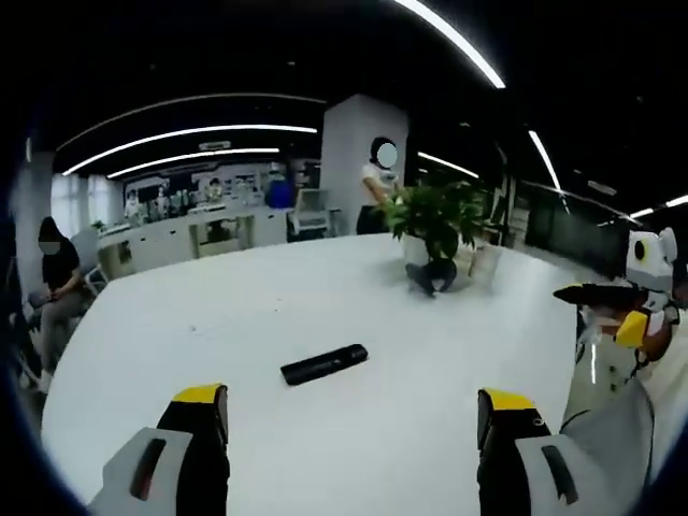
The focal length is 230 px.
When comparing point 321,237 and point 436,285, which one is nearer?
point 436,285

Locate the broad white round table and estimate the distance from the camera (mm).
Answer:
[430,356], 388 mm

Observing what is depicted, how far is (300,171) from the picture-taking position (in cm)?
433.6

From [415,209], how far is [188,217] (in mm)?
2206

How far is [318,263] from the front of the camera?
2.676 feet

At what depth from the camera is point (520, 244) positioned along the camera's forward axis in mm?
4050

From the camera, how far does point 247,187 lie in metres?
4.050

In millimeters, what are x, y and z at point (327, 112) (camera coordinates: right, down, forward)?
(-402, -2329, 2656)

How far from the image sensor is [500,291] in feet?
2.177

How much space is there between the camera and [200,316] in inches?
17.49

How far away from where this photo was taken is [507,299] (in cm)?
61.1

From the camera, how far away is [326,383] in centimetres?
32.3

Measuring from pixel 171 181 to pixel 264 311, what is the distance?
15.051ft

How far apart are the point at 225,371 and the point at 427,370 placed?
34.5 centimetres

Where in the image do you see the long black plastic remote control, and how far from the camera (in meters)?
[325, 364], 0.347 meters

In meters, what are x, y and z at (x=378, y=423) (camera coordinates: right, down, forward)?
(0.032, 0.200, 0.258)

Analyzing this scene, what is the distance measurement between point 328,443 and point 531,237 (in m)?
5.442

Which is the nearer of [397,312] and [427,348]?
[427,348]

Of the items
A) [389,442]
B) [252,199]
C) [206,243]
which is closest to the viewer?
[389,442]
